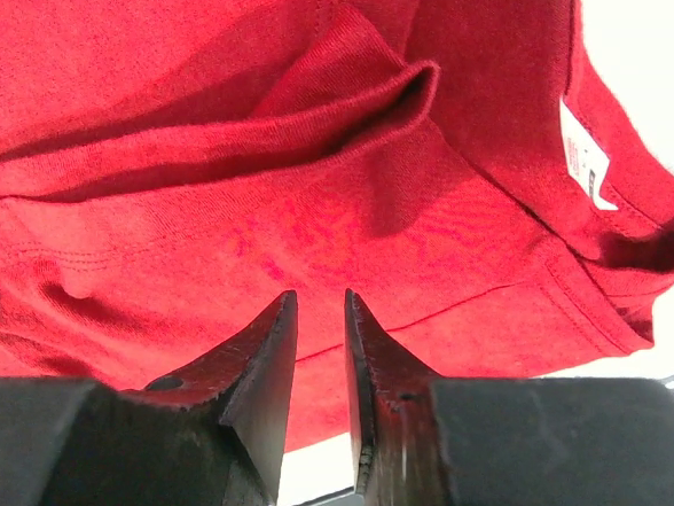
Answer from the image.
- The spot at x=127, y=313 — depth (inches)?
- 7.2 in
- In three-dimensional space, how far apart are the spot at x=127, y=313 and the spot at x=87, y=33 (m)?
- 0.108 m
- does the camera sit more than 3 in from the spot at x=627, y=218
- yes
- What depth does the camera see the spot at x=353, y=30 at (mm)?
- 110 mm
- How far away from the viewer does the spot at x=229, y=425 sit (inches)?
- 2.7 in
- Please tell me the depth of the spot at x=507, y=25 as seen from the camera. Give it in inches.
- 4.8 in
